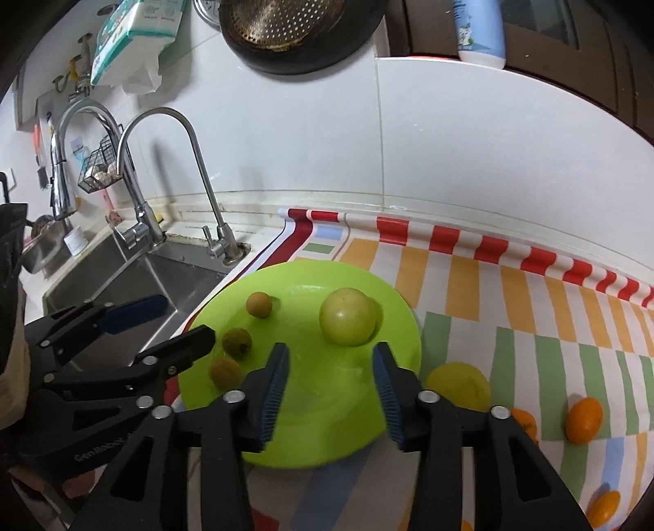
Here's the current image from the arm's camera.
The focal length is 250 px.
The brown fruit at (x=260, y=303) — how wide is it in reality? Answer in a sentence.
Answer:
My estimate is 2.7 cm.
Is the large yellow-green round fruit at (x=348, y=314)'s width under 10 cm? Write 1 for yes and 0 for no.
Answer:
1
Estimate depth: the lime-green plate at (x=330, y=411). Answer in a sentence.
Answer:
The lime-green plate at (x=330, y=411) sits about 17.1 cm away.
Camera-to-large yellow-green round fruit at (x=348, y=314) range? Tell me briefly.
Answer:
19.9 cm or so.
